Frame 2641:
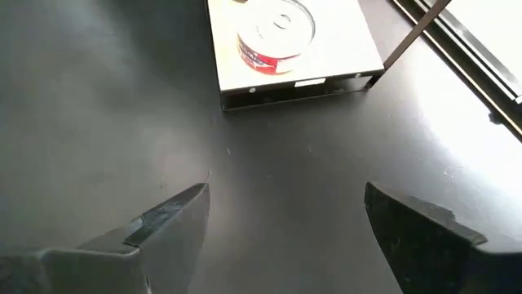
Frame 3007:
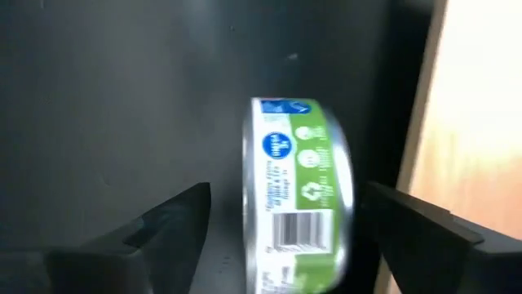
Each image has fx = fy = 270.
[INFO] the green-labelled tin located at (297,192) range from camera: 0.086m.
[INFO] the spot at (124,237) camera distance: 0.062m.
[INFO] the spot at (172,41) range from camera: 0.186m.
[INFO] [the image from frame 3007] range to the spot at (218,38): 0.188m.
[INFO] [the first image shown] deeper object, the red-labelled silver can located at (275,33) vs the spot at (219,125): The spot at (219,125).
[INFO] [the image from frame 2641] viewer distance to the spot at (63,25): 0.353m.
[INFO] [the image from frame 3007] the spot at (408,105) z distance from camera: 0.189m.
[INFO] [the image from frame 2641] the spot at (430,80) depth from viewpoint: 0.382m.
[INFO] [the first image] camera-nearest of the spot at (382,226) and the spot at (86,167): The spot at (382,226).
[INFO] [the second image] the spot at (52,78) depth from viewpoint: 0.177m.
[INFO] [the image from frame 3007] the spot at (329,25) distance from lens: 0.195m.
